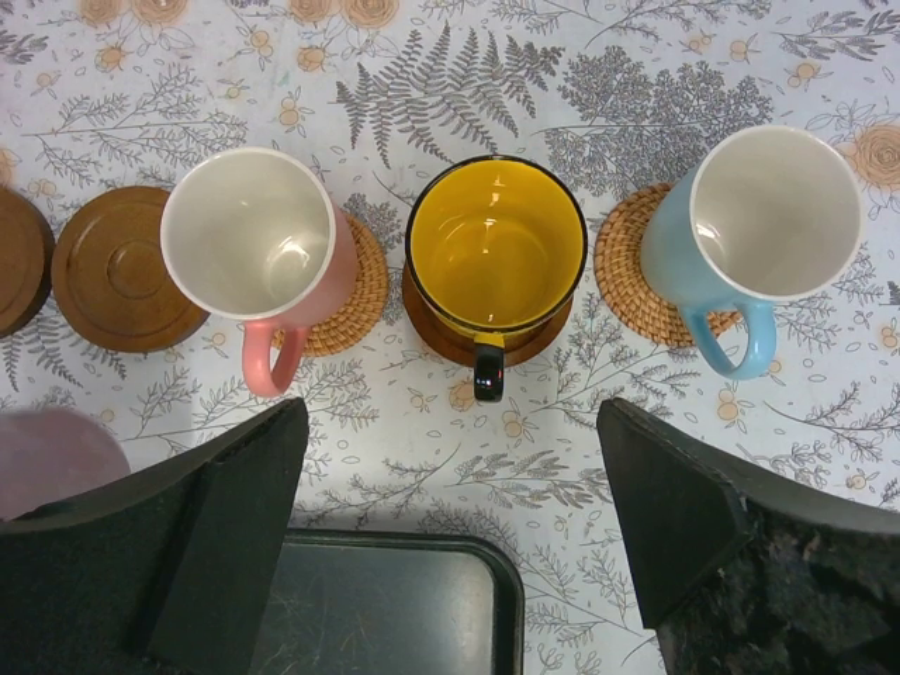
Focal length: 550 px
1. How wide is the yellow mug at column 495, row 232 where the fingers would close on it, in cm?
It measures about 8.5cm.
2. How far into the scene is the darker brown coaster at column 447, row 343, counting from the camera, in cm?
The camera is 34.8cm from the darker brown coaster at column 447, row 343.
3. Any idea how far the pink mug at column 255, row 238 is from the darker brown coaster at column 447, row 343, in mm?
My estimate is 132mm.
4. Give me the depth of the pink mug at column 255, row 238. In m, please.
Its depth is about 0.326m.
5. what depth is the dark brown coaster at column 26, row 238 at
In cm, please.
About 35.4cm from the camera.
